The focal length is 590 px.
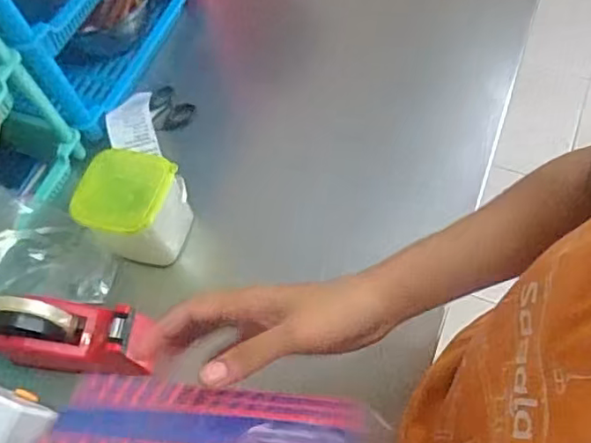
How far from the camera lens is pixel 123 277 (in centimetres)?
69.6

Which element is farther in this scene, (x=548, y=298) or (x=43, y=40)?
(x=43, y=40)

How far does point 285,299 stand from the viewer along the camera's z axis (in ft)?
1.19

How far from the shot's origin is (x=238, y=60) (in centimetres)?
101.1

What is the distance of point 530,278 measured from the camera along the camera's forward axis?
0.989ft

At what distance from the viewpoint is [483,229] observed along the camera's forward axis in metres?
0.39

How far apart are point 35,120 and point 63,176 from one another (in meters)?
0.07

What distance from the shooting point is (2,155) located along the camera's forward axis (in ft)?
2.43

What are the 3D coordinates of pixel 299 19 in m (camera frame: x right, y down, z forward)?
(0.009, -0.387, 1.136)

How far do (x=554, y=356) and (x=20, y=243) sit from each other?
59.5cm

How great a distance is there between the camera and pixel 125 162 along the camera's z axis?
2.115 ft

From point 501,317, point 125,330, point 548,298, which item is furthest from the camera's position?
point 125,330

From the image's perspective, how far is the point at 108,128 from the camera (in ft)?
2.49

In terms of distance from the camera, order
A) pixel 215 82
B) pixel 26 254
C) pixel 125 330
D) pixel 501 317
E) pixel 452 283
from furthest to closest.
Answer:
pixel 215 82 → pixel 26 254 → pixel 125 330 → pixel 452 283 → pixel 501 317

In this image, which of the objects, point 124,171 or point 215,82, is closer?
point 124,171

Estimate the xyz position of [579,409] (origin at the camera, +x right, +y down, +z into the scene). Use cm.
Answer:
(12.4, 8.2, 24.5)

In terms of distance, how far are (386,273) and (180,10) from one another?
0.64 m

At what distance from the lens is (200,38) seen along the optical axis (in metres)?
0.92

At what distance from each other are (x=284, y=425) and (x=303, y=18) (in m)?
0.95

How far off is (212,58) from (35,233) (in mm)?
428

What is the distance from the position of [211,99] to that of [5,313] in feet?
1.80

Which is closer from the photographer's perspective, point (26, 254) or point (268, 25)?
point (26, 254)

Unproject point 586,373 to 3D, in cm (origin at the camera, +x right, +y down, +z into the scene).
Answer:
(13.0, 6.8, 25.0)
